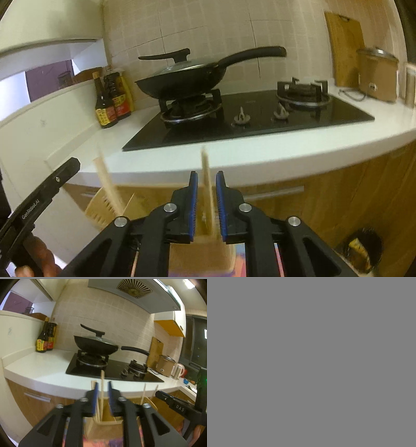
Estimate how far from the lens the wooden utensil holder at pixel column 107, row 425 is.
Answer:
Looks like 0.116 metres.
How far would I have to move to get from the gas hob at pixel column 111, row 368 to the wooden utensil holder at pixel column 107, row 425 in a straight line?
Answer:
Estimated: 0.425 metres.
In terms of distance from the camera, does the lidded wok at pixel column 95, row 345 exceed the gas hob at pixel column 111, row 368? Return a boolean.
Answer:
False
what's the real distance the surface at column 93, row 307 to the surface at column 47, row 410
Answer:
Straight line: 0.920 metres.
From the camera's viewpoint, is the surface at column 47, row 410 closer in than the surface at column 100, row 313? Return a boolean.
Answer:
True
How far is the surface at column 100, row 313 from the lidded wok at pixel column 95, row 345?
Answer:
roughly 0.516 metres
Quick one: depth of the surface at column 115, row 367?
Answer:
The camera is 0.567 metres from the surface at column 115, row 367.
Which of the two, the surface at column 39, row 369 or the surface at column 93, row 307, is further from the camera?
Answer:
The surface at column 93, row 307 is more distant.
